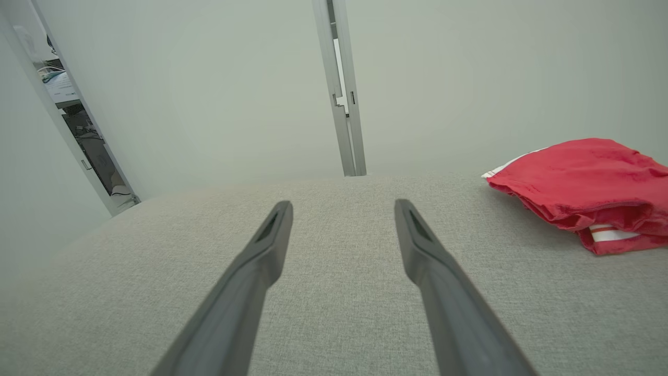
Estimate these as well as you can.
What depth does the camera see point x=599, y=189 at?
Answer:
About 248 mm
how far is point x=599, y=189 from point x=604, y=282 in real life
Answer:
About 90 mm
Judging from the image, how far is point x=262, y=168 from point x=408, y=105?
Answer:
About 541 mm
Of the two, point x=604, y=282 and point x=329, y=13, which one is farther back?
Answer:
Point x=329, y=13
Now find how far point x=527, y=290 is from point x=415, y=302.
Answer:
About 101 mm
